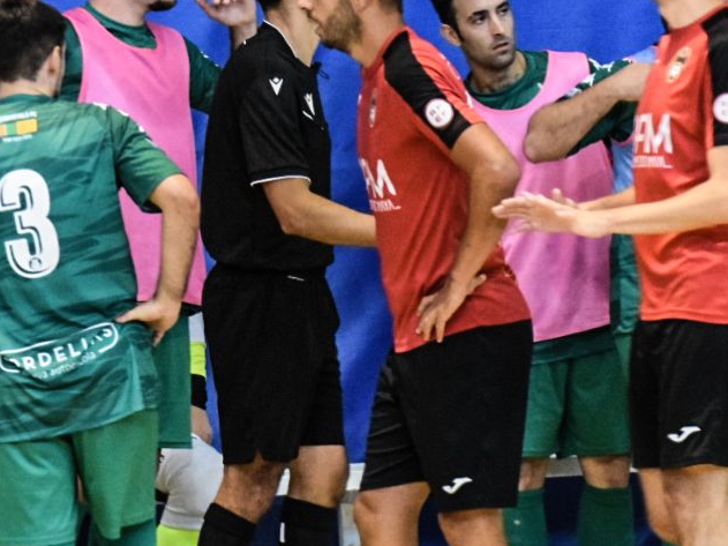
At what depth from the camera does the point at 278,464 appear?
11.7 m

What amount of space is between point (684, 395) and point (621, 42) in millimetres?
4856

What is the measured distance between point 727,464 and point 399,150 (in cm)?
110

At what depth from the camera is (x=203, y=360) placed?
1366 cm

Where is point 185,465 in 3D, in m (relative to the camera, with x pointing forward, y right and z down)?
(12.84, -0.49, 0.52)

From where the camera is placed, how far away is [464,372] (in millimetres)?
10400

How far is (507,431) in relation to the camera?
10455 mm

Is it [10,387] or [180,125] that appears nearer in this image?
[10,387]

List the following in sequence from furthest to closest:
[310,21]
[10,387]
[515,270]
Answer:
1. [515,270]
2. [310,21]
3. [10,387]

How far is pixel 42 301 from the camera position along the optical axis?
10.2 metres

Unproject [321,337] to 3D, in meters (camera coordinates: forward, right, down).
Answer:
(11.79, -0.11, 0.16)

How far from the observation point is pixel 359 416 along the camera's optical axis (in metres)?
14.5

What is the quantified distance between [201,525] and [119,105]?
137cm

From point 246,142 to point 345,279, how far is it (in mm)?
3022

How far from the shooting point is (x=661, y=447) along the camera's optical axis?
1010 centimetres

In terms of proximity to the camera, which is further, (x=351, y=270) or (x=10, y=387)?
(x=351, y=270)

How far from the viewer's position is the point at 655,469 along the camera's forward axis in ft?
33.8

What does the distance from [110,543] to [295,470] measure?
5.05 feet

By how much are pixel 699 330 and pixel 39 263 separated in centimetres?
142

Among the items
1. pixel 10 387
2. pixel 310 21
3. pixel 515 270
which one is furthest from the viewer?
pixel 515 270

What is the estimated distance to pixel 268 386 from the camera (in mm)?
11578

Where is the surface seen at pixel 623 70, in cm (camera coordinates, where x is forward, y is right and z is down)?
(1293, 71, -55)

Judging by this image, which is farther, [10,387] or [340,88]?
[340,88]
